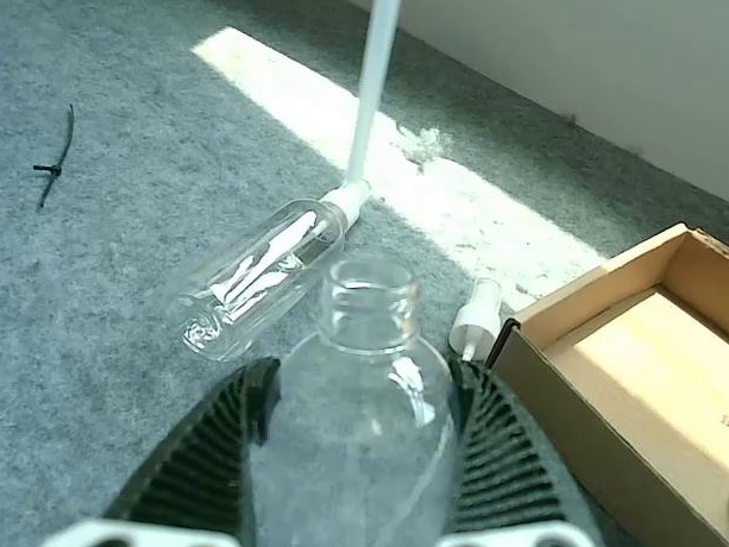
Guess how far pixel [176, 314] is from the lens. Use cm. -> Estimated at 25.4 cm.
Guess how far pixel [566, 44] is from the lens. Use cm. -> Estimated at 45.1 cm.
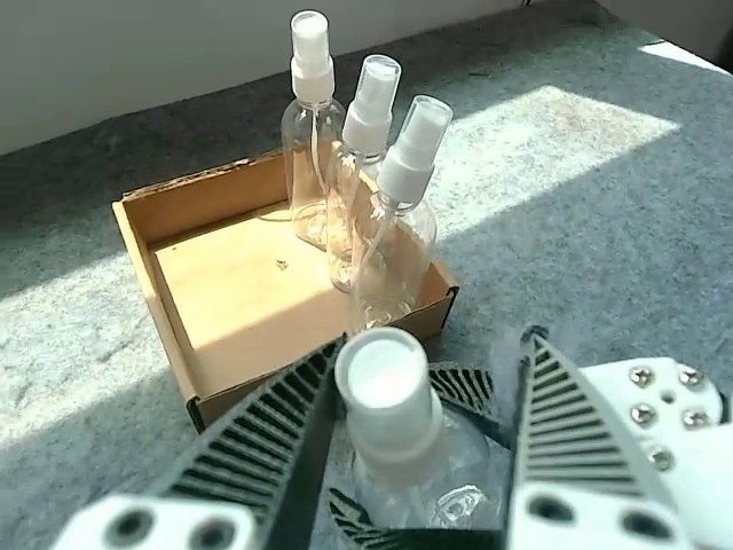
Guess how far pixel [70, 322] is from the lens. Use cm. -> Estimated at 30.9 cm.
Guess how far pixel [72, 501] is from the lens. Use cm. -> Estimated at 24.5 cm.
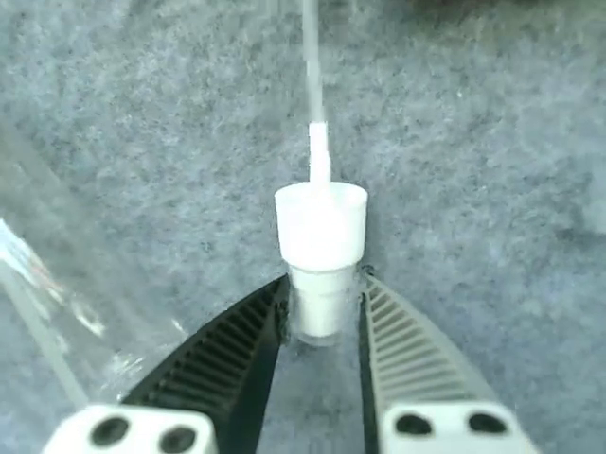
Guess how far pixel [65, 373] is from the lens. Use cm. -> Estimated at 14.3 cm.
Guess how far pixel [197, 354] is from the lens. Use cm. -> Estimated at 9.6 cm.
